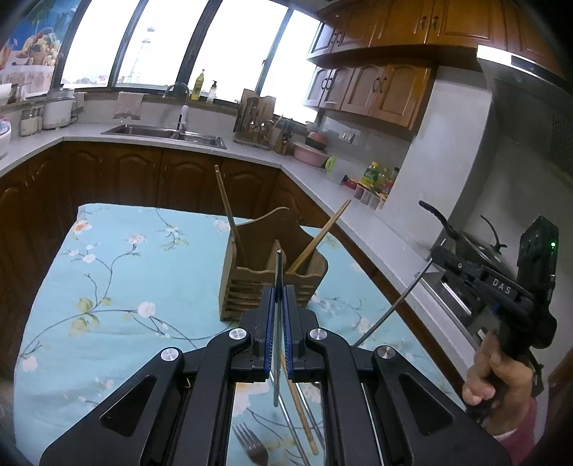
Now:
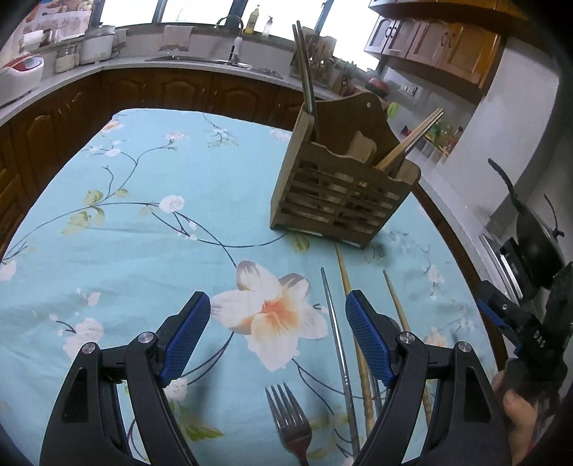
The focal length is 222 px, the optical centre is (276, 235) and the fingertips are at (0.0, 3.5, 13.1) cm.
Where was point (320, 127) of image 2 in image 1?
[244, 245]
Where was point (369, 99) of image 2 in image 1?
[283, 215]
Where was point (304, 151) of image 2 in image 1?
[233, 274]
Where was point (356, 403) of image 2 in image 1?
[298, 431]
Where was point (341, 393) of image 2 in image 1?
[285, 426]
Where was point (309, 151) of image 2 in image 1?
[237, 273]
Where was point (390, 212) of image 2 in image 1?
[309, 295]
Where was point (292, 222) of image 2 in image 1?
[235, 314]
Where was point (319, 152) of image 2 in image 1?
[243, 273]
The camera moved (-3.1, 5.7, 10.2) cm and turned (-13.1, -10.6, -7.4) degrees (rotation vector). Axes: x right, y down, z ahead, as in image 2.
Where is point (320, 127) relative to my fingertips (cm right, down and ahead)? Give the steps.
In image 1: (244, 245)
Lens distortion: too large to triangulate
Depth by eye ≈ 22.9 cm
Right of the camera ≈ 5.1 cm
Down from the camera ≈ -12.3 cm
Offset = (right, down, depth) − fingertips = (5.1, -12.3, 22.9) − (0.0, 3.5, 13.1) = (5.1, -15.8, 9.8) cm
If I closed now, would that point be between the fingertips? no
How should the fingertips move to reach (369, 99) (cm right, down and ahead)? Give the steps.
In image 1: (283, 215)
Lens distortion: too large to triangulate
Depth by eye ≈ 20.6 cm
Right of the camera ≈ 10.9 cm
Down from the camera ≈ -15.8 cm
Offset = (right, down, depth) − fingertips = (10.9, -15.8, 20.6) − (0.0, 3.5, 13.1) = (10.9, -19.3, 7.5) cm
If I closed now, would that point be between the fingertips? no
